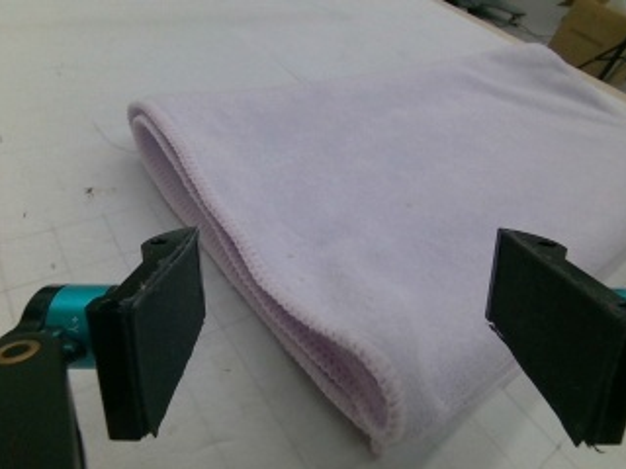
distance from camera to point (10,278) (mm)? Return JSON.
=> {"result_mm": 149}
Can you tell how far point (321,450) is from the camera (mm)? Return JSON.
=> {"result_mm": 130}
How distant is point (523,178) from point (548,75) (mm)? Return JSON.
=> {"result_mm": 162}
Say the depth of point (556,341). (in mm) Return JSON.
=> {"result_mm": 78}
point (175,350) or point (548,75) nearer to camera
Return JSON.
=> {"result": "point (175,350)"}
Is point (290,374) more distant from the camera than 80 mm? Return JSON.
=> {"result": true}
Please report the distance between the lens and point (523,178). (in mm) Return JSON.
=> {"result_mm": 240}
